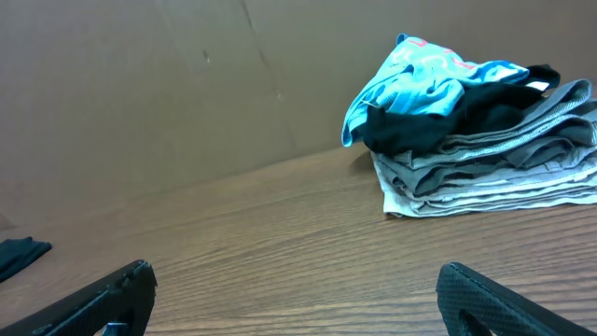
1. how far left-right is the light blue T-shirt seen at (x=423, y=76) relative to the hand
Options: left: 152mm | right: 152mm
right: 152mm
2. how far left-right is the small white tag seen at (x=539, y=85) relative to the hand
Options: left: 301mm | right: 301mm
right: 301mm
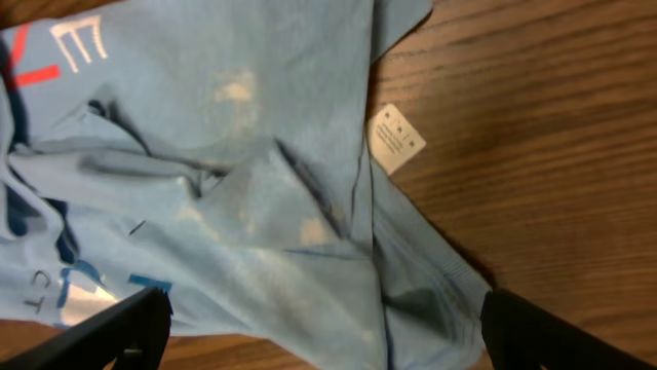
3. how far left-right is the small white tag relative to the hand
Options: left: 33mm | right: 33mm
right: 33mm
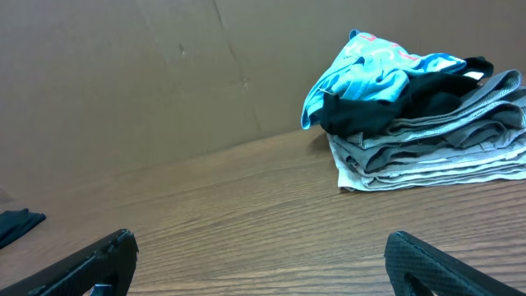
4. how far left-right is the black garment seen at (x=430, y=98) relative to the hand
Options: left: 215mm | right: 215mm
right: 215mm
